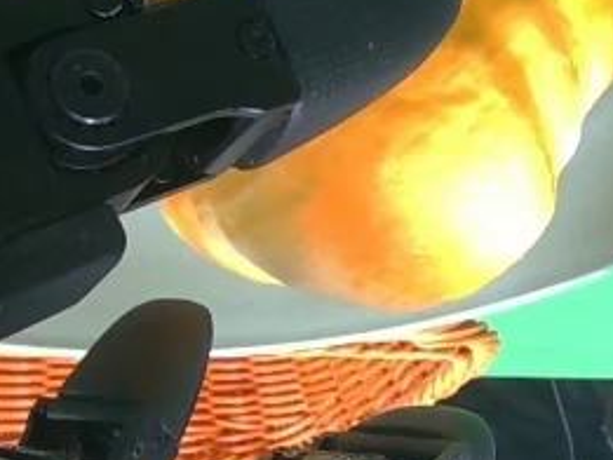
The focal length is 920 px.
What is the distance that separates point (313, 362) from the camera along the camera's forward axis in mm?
419

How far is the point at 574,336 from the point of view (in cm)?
56.5

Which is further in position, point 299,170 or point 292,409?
point 292,409

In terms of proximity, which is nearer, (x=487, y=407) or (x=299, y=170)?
(x=299, y=170)

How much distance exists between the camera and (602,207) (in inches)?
8.08

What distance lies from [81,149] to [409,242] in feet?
0.222

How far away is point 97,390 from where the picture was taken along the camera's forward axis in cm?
12.3

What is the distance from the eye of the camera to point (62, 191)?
7.7 centimetres

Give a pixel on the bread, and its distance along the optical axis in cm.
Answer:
(477, 92), 12.8 cm

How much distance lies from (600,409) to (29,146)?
96.1 centimetres

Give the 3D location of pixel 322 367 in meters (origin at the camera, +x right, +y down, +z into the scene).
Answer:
(0.007, 0.063, 0.413)

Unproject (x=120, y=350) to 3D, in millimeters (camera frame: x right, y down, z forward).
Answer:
(-27, 18, 131)

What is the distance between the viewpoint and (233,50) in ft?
0.286

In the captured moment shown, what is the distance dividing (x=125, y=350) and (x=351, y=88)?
2.18 inches

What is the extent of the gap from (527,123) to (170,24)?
2.54 inches

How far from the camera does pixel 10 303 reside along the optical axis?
75 millimetres

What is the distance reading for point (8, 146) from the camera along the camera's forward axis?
0.245 feet
